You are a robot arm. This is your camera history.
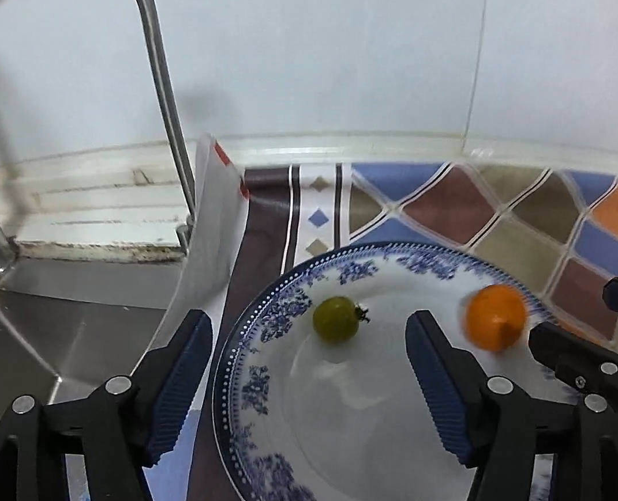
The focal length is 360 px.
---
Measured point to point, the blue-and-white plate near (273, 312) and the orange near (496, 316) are 5.4 inches apart.
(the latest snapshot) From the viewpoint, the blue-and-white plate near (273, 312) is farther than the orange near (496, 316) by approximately 1.4 inches.
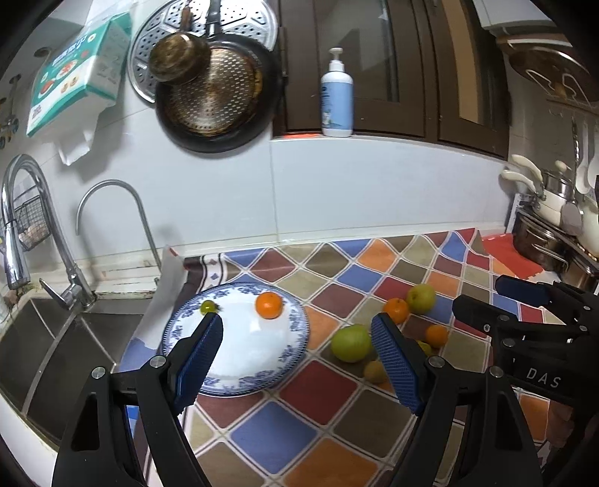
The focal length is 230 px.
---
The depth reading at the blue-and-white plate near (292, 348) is 11.0 inches.
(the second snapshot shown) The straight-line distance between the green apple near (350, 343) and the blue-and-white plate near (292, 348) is 3.0 inches.
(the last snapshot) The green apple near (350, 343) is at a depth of 9.8 inches.
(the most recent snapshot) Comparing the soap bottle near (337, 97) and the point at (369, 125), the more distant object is the point at (369, 125).
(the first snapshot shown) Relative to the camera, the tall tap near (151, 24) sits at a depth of 5.7 inches.
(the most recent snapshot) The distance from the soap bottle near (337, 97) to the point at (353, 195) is 7.8 inches.
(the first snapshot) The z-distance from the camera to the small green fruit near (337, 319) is 8.1 inches.
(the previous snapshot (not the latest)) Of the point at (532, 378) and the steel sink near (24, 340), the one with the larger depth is the steel sink near (24, 340).
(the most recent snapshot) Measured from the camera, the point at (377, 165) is 16.3 inches away.
